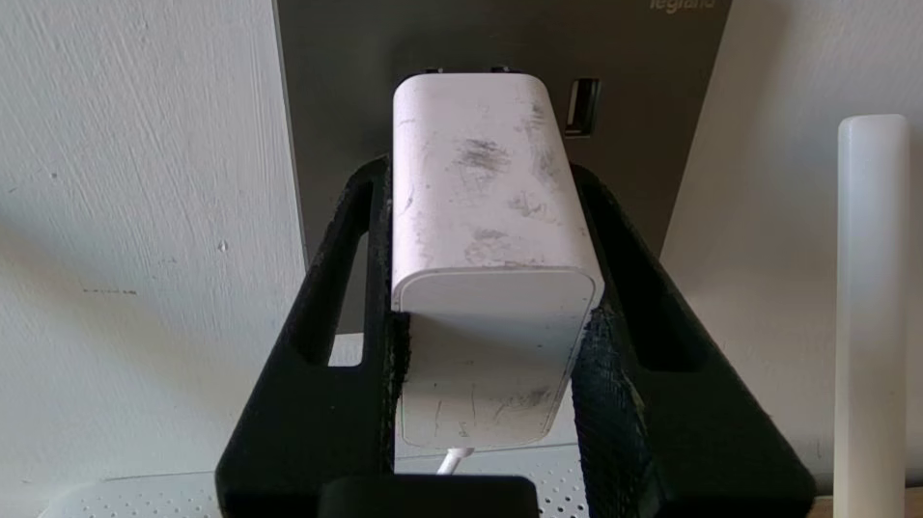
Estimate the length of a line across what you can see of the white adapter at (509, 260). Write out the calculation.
True span ≈ 2.9 cm
Endpoints: (392, 260), (597, 260)
Span in pixels = 597 - 392 = 205 px
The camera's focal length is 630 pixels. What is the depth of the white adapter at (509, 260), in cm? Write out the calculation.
Distance from the camera = focal length · true span / span in pixels = 630 · 2.9 / 205 = 8.9 cm
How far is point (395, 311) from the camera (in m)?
0.093
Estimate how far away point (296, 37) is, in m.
0.118
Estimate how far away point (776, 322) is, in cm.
18.6
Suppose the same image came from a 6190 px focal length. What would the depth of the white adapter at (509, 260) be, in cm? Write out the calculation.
Distance from the camera = focal length · true span / span in pixels = 6190 · 2.9 / 205 = 87.6 cm
